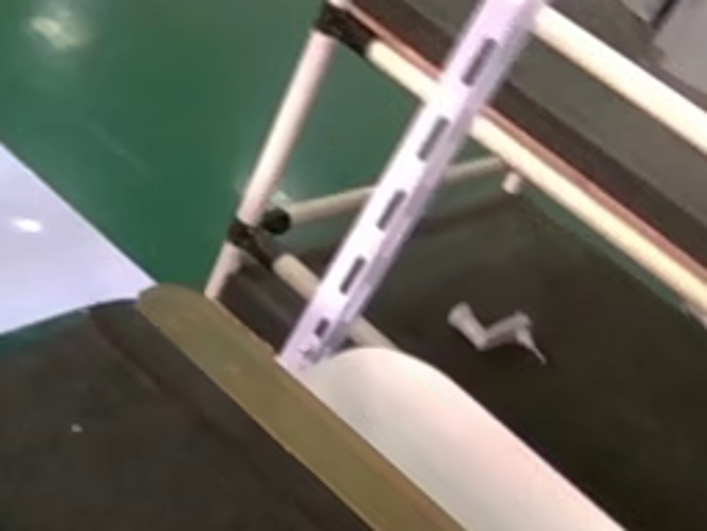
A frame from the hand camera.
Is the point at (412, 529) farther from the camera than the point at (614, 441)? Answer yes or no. No
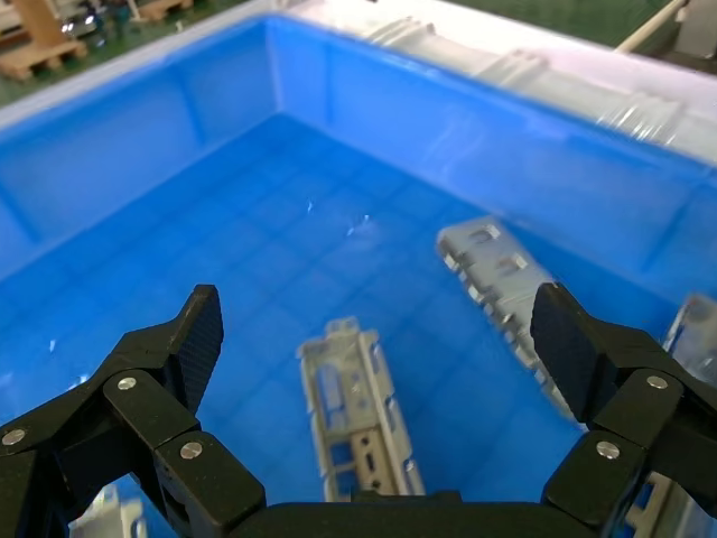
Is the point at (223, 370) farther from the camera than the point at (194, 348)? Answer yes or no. Yes
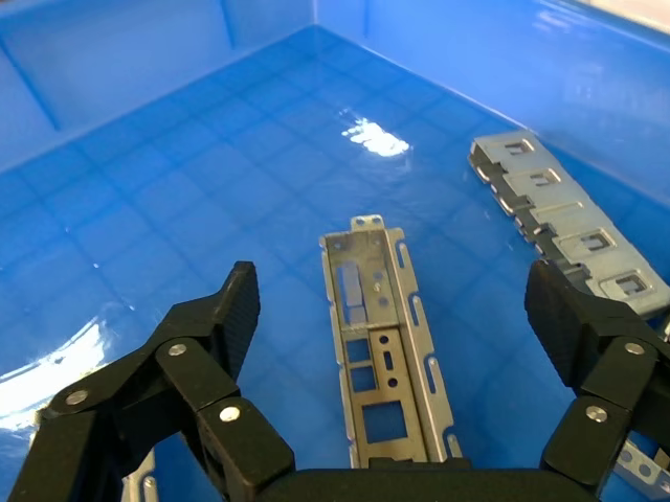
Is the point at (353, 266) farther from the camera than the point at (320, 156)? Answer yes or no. No
